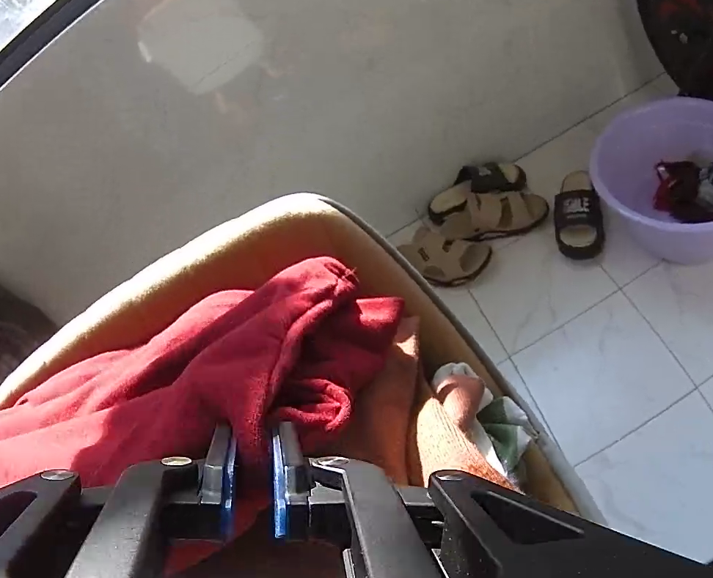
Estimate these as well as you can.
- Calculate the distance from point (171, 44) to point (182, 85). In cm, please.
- Best guess: 10.2 cm.
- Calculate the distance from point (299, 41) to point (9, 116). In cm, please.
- Best guess: 70.4 cm.
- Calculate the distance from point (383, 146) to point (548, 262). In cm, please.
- Best guess: 50.7 cm.
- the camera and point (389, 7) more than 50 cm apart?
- yes
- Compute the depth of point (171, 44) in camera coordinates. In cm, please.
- Roughly 108.0 cm.
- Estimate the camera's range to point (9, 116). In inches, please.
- Somewhere near 41.4 in.
